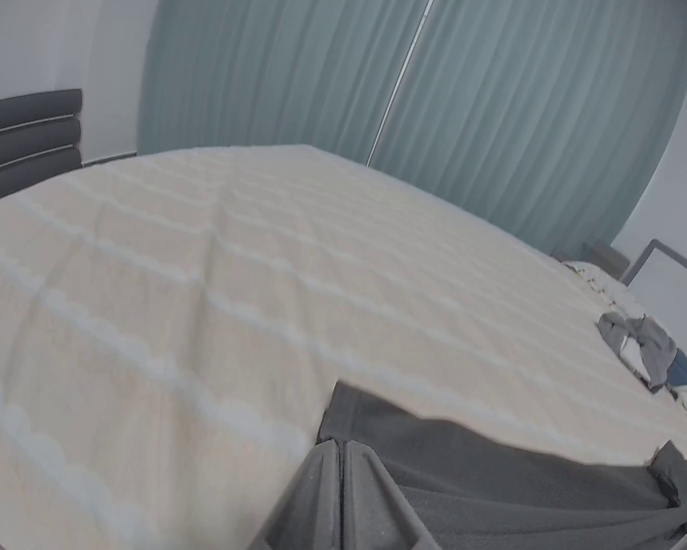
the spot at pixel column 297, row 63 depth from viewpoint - 55 in
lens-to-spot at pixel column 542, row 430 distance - 7 in
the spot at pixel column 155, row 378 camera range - 5 in
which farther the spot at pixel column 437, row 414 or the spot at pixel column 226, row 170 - the spot at pixel column 226, row 170
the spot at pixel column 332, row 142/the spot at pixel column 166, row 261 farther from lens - the spot at pixel column 332, row 142
